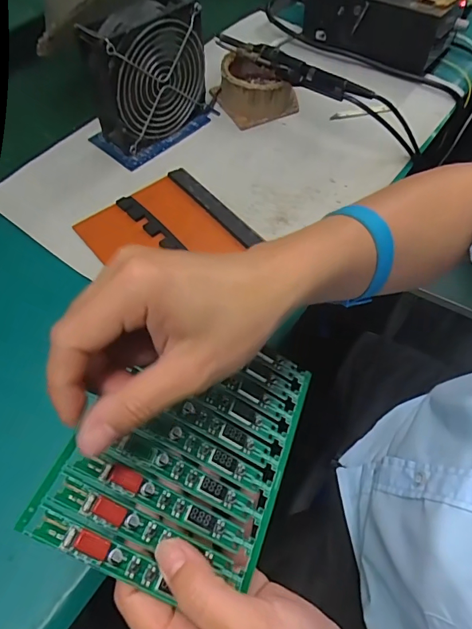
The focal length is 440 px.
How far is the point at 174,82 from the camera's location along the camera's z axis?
0.46 meters

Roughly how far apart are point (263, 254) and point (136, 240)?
0.21 meters

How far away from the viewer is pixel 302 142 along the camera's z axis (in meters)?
0.50

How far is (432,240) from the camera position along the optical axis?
13.34 inches

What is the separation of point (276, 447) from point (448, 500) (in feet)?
0.42

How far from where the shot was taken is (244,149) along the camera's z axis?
19.31 inches

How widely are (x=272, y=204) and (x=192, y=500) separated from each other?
30.1 cm

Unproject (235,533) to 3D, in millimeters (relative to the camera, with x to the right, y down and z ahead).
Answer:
(0, 123, 252)

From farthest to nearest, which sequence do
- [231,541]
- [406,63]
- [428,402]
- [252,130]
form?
[406,63]
[252,130]
[428,402]
[231,541]

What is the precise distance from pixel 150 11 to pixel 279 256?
1.011ft

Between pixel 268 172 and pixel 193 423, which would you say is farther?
pixel 268 172

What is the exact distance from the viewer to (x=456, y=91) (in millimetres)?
559

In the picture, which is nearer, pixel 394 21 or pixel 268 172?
pixel 268 172

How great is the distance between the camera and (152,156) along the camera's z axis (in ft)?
1.58

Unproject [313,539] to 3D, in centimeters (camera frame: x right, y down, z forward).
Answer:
(8.7, 25.2, 50.1)

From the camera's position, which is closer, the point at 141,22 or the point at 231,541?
the point at 231,541

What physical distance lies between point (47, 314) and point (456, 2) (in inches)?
23.33

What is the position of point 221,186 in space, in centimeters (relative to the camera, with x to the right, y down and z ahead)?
(-1.5, -13.3, 45.7)

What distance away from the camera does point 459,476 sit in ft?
1.03

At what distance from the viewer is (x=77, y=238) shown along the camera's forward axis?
16.65 inches

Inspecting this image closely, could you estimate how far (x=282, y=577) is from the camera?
0.50 metres

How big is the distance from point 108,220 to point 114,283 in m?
0.25

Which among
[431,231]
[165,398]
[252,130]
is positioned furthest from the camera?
[252,130]
